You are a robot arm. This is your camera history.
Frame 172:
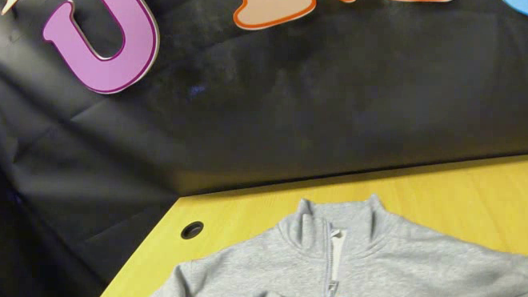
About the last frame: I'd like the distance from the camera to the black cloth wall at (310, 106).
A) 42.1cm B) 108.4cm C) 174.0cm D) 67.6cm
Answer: A
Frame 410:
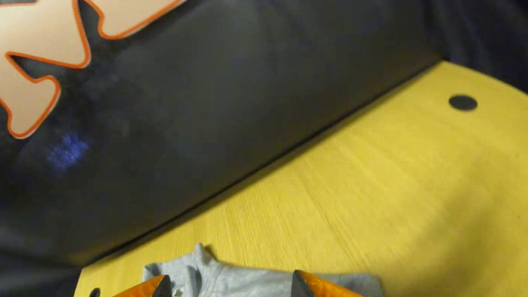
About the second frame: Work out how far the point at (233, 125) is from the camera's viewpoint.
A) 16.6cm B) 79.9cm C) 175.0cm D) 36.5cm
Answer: D
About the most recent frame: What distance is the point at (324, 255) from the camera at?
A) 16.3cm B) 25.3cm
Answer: B
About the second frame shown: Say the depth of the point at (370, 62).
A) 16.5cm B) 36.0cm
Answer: B
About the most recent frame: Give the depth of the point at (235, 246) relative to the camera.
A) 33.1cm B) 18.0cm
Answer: A
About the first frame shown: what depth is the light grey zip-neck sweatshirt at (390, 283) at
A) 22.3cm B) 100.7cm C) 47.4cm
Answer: A
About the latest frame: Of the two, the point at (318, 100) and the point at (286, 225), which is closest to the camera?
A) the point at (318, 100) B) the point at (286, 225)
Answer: B
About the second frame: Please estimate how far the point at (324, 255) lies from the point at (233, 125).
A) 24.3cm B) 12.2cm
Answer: A
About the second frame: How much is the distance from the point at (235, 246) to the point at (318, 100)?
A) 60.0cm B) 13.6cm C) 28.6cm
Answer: C
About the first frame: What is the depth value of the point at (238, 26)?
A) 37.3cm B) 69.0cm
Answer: A
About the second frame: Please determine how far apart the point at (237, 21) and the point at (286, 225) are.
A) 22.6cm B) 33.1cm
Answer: B
